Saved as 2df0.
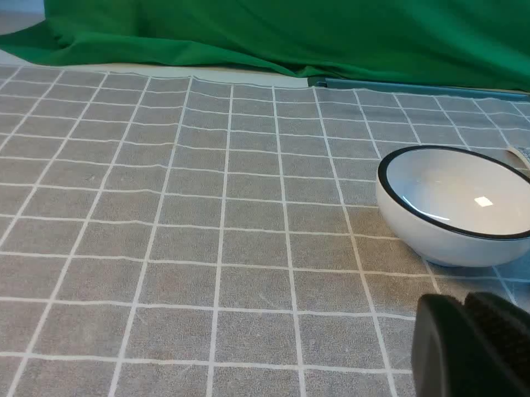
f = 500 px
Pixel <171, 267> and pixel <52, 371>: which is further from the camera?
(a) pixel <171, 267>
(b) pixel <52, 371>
(a) pixel <171, 267>
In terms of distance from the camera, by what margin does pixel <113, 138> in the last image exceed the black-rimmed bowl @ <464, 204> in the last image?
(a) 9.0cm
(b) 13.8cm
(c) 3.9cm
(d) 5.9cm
(a) 9.0cm
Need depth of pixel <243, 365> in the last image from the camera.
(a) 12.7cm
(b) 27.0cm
(b) 27.0cm
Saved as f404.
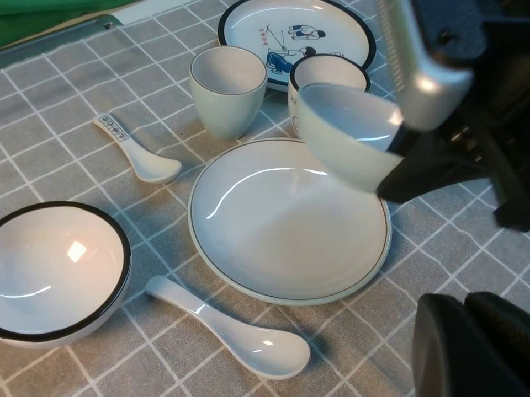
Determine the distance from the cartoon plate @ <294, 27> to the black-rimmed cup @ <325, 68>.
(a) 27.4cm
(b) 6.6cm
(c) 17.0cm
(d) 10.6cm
(c) 17.0cm
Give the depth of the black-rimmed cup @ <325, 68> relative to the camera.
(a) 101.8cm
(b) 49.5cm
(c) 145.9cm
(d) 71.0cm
(b) 49.5cm
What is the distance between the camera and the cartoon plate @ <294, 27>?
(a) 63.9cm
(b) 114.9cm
(a) 63.9cm
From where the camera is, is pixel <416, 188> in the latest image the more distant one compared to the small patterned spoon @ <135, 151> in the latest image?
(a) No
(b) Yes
(a) No
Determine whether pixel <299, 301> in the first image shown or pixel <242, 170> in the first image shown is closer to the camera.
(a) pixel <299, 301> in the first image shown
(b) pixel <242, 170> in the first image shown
(a) pixel <299, 301> in the first image shown
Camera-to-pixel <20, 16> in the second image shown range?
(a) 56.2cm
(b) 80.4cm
(a) 56.2cm
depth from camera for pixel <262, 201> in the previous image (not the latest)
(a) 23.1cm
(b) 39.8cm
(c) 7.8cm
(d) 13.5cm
(b) 39.8cm
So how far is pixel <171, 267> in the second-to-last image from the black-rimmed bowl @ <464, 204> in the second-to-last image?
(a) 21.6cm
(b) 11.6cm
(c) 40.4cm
(a) 21.6cm
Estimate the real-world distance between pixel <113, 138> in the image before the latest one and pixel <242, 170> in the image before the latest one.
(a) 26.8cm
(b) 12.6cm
(b) 12.6cm
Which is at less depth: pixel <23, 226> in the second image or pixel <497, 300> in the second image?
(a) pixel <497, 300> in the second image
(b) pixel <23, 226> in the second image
(a) pixel <497, 300> in the second image
